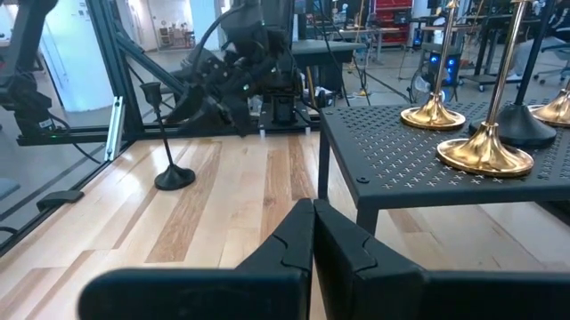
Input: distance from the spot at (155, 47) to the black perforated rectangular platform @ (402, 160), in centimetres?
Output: 400.4 centimetres
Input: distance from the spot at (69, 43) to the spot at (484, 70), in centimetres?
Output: 480.9 centimetres
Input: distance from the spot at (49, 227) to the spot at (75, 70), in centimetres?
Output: 368.7 centimetres
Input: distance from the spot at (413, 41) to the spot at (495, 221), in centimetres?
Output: 456.4 centimetres
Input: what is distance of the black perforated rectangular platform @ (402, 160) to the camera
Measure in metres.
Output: 0.237 metres
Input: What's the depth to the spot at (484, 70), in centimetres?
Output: 351.8 centimetres
